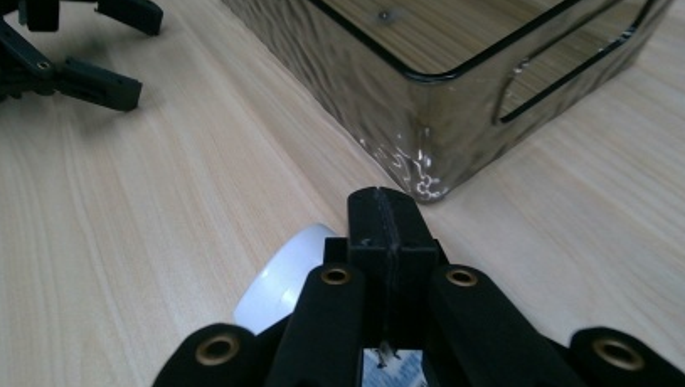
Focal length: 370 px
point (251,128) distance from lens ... 8.4 inches
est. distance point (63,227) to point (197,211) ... 3.1 inches
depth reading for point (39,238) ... 7.8 inches
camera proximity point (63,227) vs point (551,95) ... point (551,95)
